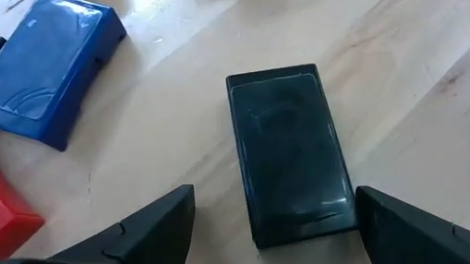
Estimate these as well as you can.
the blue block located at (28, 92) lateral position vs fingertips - left 8.9 cm
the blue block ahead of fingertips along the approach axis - 1.0 cm
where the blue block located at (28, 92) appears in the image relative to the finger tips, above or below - above
